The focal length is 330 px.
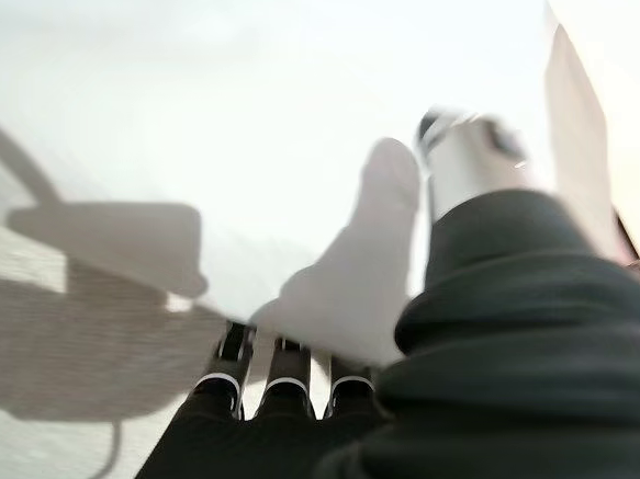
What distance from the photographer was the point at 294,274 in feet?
0.454

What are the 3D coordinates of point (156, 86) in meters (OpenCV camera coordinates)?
(-0.061, -0.058, 0.126)

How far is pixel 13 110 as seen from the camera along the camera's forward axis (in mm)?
116

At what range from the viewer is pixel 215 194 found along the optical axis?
13.1cm

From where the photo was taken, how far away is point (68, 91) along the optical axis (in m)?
0.115

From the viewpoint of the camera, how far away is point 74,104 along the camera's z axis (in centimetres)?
11.5

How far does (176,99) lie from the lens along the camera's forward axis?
0.419 ft

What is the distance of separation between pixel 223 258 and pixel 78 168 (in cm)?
5.9

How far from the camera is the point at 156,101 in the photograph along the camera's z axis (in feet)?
0.410

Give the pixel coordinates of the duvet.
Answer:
(356, 269)

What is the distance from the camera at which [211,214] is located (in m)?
0.130

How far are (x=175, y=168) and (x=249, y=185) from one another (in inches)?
1.10

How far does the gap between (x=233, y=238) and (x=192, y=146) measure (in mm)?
38

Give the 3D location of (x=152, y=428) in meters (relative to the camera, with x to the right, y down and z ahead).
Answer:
(-0.084, 0.094, 0.170)
